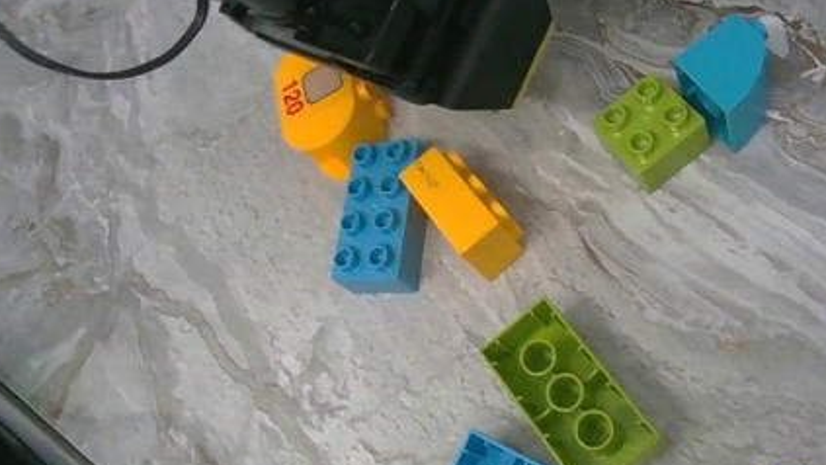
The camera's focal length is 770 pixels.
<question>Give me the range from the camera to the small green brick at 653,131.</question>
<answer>I'd estimate 28.5 cm.</answer>
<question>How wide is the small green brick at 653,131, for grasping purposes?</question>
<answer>Approximately 3.2 cm.</answer>
